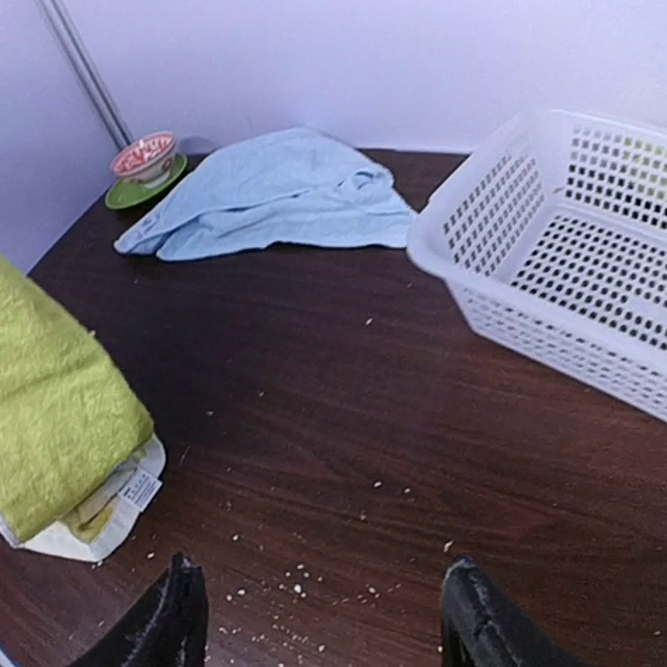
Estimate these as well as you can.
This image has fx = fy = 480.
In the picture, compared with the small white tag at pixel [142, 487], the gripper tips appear lower.
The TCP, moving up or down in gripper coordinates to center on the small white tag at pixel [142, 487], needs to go 17.7 centimetres down.
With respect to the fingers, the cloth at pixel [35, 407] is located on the left.
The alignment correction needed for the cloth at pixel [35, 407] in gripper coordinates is 17.4 centimetres left and 6.2 centimetres down.
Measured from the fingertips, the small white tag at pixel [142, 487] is 31.0 centimetres away.
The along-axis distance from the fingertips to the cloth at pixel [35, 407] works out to 15.3 centimetres.
